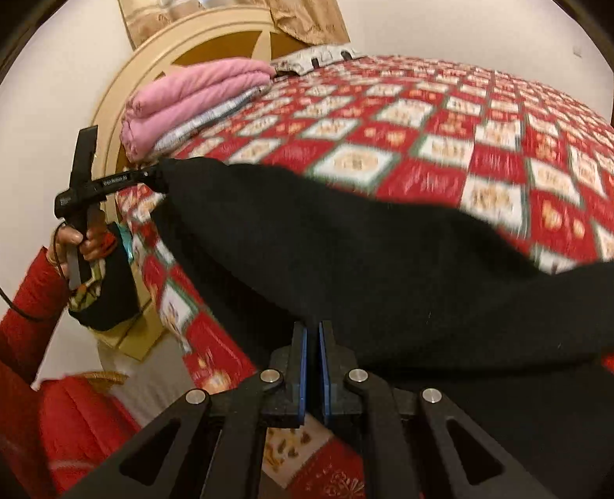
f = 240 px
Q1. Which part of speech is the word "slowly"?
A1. An adverb

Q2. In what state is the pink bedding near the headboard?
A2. Folded

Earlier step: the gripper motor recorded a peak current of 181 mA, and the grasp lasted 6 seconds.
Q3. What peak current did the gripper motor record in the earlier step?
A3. 181 mA

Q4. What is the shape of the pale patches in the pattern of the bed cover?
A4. Square

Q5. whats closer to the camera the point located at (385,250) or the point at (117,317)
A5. The point located at (385,250) is closest.

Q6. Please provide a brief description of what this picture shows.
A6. A black piece of fabric is stretched over a bed with a red and white patterned cover, with a gripper at the bottom of the view and a hand holding another gripper device at the left.

